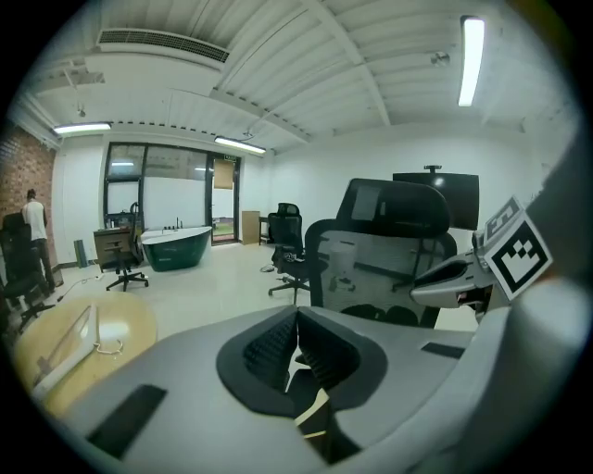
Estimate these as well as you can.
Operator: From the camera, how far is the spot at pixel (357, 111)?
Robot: I'd estimate 105.2 inches.
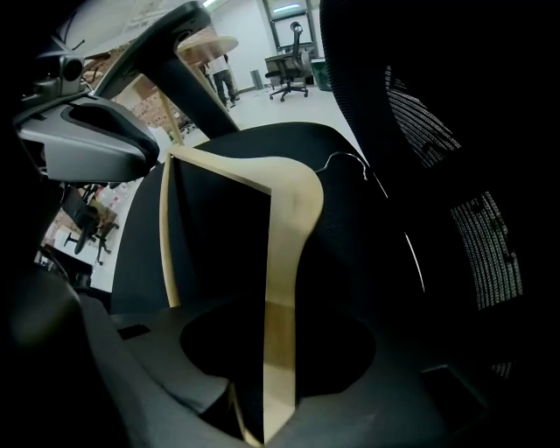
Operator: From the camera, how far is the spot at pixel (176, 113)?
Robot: I'd estimate 119.3 inches.
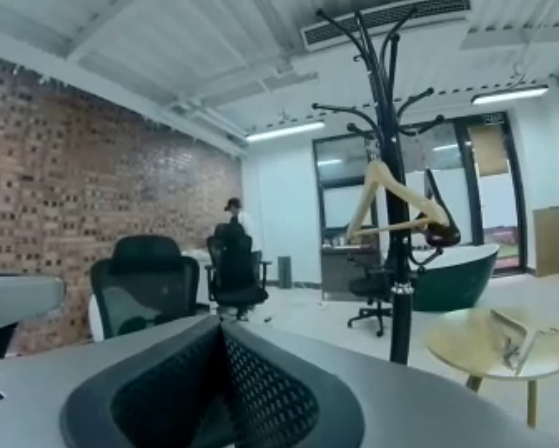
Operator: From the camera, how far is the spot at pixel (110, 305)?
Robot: I'd estimate 49.2 inches.
